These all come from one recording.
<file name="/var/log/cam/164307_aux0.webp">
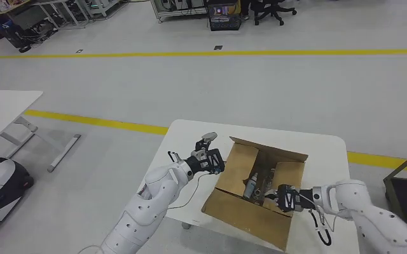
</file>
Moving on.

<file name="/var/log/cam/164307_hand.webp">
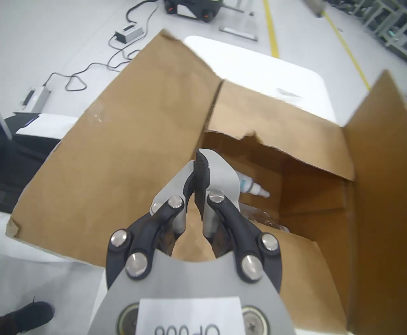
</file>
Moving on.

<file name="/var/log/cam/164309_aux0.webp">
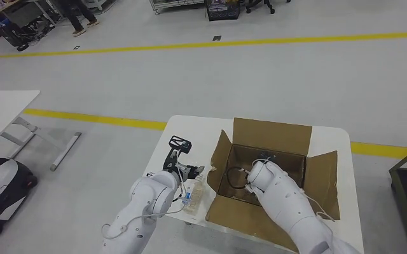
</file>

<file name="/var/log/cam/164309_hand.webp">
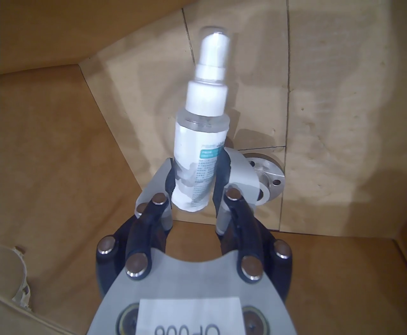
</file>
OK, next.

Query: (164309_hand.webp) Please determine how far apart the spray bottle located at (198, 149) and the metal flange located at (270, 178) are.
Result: 7.1 centimeters
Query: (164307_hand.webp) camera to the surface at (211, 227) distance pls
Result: 8.9 centimeters
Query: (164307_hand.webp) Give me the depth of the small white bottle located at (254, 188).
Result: 32.5 centimeters
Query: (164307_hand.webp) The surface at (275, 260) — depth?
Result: 6.2 centimeters
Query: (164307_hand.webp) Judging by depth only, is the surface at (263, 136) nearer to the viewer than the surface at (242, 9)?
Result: Yes
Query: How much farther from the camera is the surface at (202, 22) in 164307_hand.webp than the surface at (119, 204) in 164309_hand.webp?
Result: 155.2 centimeters
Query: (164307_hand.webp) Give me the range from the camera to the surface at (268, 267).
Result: 6.1 centimeters
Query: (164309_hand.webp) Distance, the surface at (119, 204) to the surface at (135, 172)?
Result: 4.3 centimeters
